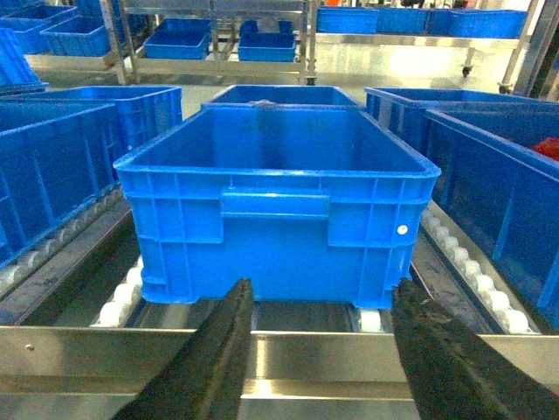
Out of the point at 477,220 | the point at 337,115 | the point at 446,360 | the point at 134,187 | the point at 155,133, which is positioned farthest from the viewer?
the point at 155,133

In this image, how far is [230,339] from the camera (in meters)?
0.074

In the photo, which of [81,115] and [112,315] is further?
[81,115]

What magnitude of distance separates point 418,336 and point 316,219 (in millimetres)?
252

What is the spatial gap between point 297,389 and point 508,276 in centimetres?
32.0

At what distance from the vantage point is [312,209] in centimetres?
32.9

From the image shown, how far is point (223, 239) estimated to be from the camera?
0.360 metres

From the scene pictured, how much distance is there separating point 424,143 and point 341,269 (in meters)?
0.493

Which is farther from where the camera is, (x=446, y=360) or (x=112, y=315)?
(x=112, y=315)

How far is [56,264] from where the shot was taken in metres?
0.440

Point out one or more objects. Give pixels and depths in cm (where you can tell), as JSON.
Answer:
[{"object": "rail", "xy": [306, 351]}, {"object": "blue crate", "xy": [279, 201], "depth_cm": 32.6}]

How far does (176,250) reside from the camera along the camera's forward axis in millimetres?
370

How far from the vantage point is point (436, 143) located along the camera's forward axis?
0.700 meters

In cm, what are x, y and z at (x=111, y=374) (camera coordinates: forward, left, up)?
(35.7, 17.7, -16.0)

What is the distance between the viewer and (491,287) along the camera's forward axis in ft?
1.484

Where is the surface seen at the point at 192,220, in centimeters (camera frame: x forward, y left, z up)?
(35.3, 9.3, -0.3)

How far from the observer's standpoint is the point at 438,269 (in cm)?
44.3

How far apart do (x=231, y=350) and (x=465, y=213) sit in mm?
614
